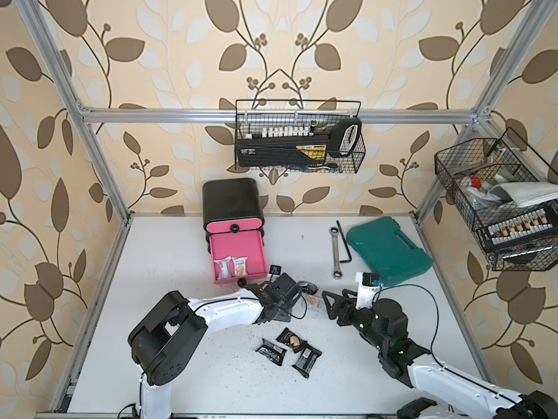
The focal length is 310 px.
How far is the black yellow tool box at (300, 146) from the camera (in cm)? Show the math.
True size ≈ 10.9 cm
Edges: (297, 126), (302, 166)
Size in pixels = sqrt((302 - 297)^2 + (166 - 126)^2) = 40 px
Depth = focal length * true size / size in pixels = 310 * 10.9 / 40 = 84.5 cm
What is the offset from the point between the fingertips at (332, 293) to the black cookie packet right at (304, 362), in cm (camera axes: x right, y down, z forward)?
-7.6, 19.2, 0.2
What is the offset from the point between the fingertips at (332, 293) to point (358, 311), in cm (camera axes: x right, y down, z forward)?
3.7, 2.9, -9.9
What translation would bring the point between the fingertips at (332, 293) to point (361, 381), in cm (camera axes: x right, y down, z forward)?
7.5, 23.9, -1.0
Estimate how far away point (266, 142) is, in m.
0.836
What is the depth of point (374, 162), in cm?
107.4
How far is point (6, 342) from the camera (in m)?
0.682
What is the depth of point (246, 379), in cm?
84.4
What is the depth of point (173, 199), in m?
1.210
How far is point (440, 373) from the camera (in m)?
0.558
